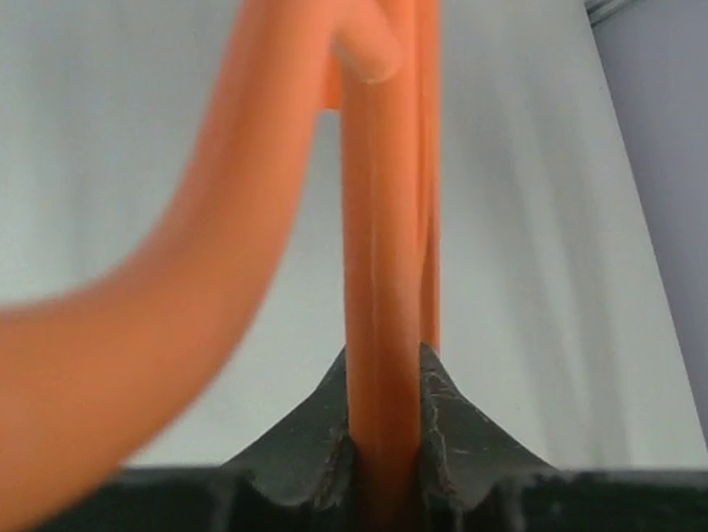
(1) what depth is the point at x=445, y=435 at
Use m. Digits only.
Solution: 0.087
(2) The point at x=582, y=15 closer than the point at x=549, y=235? (Y/N)
Solution: N
(3) Verify: the point at x=576, y=364 has smaller depth from the camera than the point at x=246, y=348. (Y/N)
Solution: N
(4) Is the point at x=448, y=26 further back in the scene than the point at x=129, y=126? (Y/N)
Solution: Y
(5) Estimate the distance that separates the point at x=448, y=26 and the point at x=445, y=435. Use m. Digits only.
Solution: 0.554
(6) The point at x=246, y=348 from the point at x=582, y=15, distance in m? Digits only.
Solution: 0.751
